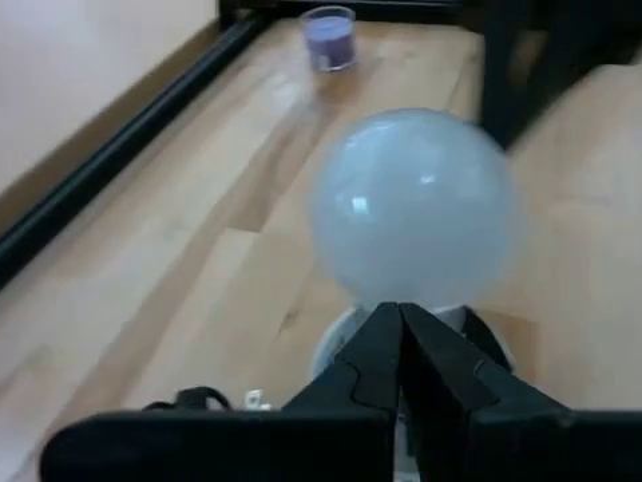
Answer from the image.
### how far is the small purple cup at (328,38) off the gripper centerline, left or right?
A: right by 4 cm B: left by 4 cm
B

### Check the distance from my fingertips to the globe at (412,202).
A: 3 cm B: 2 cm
A

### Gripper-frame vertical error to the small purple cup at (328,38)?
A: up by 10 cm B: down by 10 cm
A

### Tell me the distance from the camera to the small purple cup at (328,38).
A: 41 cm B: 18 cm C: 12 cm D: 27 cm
A

